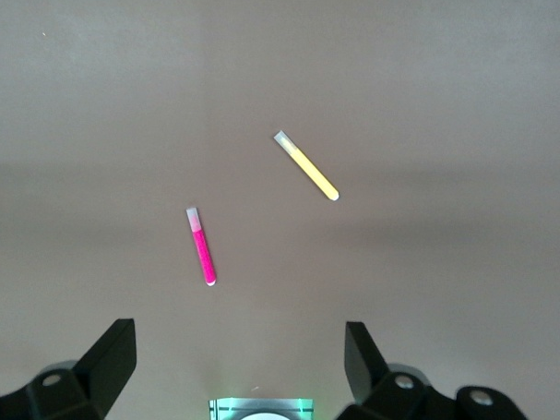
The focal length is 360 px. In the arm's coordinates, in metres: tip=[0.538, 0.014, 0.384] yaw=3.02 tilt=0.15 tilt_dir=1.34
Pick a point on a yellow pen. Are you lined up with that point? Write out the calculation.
Yellow pen: at (281, 138)
Spot straight below the gripper: (261, 172)
Offset right in the image ≈ 0.030 m
Offset up in the image ≈ 0.051 m
Image right, in the arm's axes = (cos(yaw), sin(yaw)) = (cos(3.02), sin(3.02)) = (-0.993, 0.121)
Image up, in the arm's axes = (-sin(yaw), cos(yaw)) = (-0.121, -0.993)
Move = offset right · image right + offset up · image up = 0.030 · (-0.993, 0.121) + 0.051 · (-0.121, -0.993) = (-0.036, -0.047) m
Target = tip + move = (0.538, 0.014) + (-0.036, -0.047) = (0.502, -0.033) m
Length of the move = √((-0.036)² + (-0.047)²) = 0.059 m
Lined up (within 0.02 m)? 0.059 ≥ 0.02, so no
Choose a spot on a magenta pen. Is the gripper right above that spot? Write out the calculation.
Magenta pen: at (192, 212)
Spot straight below the gripper: (261, 172)
Offset right in the image ≈ -0.107 m
Offset up in the image ≈ -0.061 m
Image right, in the arm's axes = (cos(yaw), sin(yaw)) = (cos(3.02), sin(3.02)) = (-0.993, 0.121)
Image up, in the arm's axes = (-sin(yaw), cos(yaw)) = (-0.121, -0.993)
Move = offset right · image right + offset up · image up = -0.107 · (-0.993, 0.121) + (-0.061) · (-0.121, -0.993) = (0.114, 0.048) m
Target = tip + move = (0.538, 0.014) + (0.114, 0.048) = (0.652, 0.062) m
Length of the move = √(0.114² + 0.048²) = 0.124 m
Lined up (within 0.02 m)? 0.124 ≥ 0.02, so no
